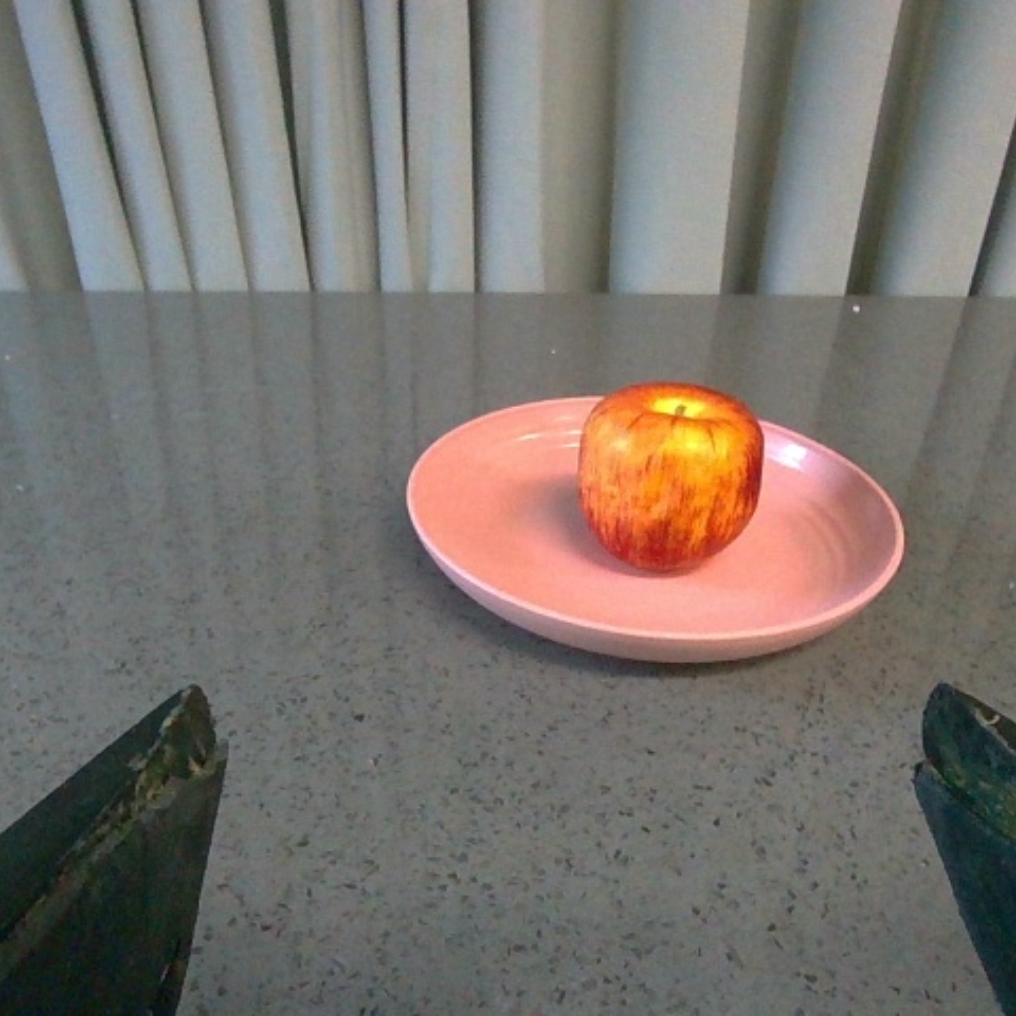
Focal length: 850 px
1. Is the apple's width under 30mm?
No.
2. what is distance of the apple to the camera
Give it in mm. Roughly is fine. Use a full sentence.
Seen from the camera, the apple lies at a depth of 292mm.
